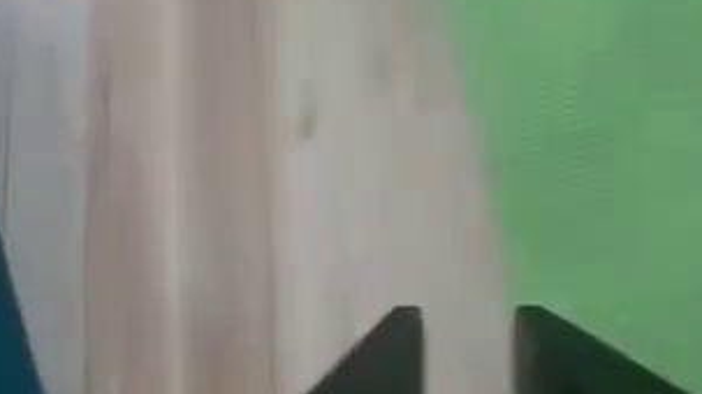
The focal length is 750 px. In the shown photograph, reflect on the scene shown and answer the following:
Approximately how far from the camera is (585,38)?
182mm

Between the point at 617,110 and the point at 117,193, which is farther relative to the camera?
the point at 117,193

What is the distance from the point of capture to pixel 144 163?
256mm

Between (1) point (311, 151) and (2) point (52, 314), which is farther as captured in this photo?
(2) point (52, 314)

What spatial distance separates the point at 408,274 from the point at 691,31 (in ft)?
0.30

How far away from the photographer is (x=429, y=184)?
19.8 cm

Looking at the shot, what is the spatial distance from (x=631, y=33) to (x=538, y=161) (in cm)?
3.7

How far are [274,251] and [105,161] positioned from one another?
0.08 m

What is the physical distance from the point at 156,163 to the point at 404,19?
3.85 inches

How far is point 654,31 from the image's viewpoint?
17.3cm

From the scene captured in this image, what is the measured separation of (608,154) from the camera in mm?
174

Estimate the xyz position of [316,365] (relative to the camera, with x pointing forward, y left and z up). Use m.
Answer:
(0.206, 0.009, -0.046)

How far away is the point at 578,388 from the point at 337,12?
168 mm

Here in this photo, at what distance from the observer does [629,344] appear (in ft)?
0.54

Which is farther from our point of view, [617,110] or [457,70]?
[457,70]

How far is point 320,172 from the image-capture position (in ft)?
0.71

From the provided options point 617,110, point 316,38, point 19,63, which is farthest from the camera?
point 19,63

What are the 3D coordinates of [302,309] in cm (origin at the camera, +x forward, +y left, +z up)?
(21.2, 1.3, -3.1)

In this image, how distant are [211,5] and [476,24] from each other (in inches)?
3.84

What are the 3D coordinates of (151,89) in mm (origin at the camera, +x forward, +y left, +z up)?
(262, 68, 37)

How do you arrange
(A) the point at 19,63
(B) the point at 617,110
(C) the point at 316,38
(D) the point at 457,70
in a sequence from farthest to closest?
1. (A) the point at 19,63
2. (C) the point at 316,38
3. (D) the point at 457,70
4. (B) the point at 617,110

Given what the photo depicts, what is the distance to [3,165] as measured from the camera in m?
0.30

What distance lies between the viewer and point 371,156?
20.9 cm
